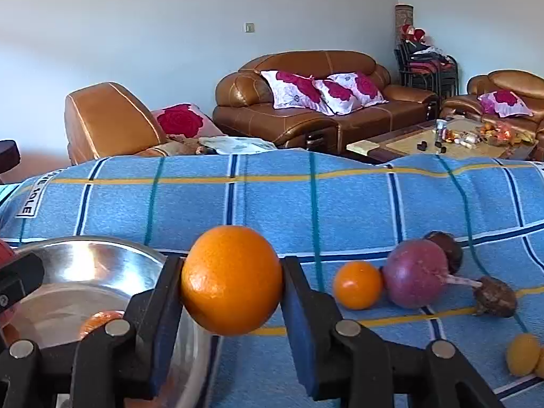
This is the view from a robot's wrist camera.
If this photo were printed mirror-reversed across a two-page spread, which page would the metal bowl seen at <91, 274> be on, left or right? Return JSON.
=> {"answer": "right"}
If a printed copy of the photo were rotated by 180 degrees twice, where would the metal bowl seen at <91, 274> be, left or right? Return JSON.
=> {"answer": "left"}
